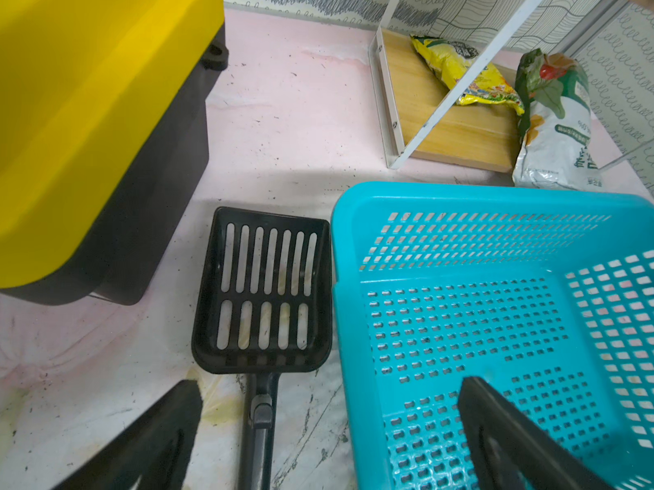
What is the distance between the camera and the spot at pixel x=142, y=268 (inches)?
Estimated at 7.2 inches.
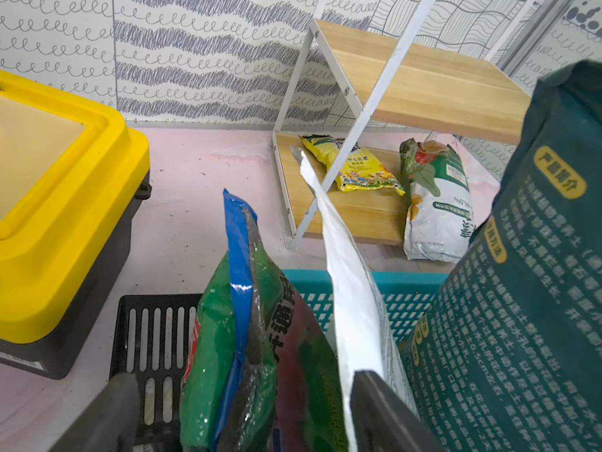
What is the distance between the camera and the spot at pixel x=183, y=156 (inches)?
Estimated at 19.0 inches.
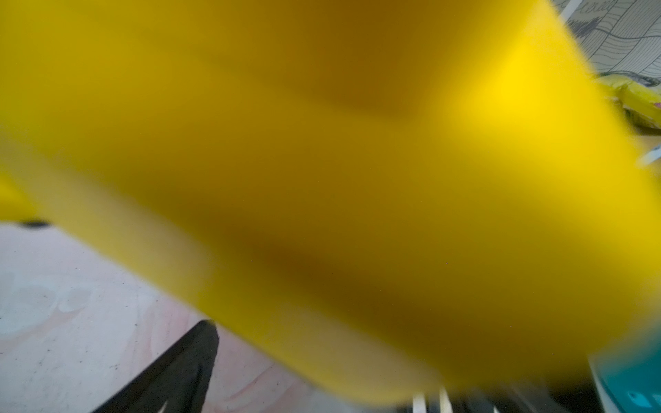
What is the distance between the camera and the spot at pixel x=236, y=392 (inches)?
Estimated at 4.8 inches.
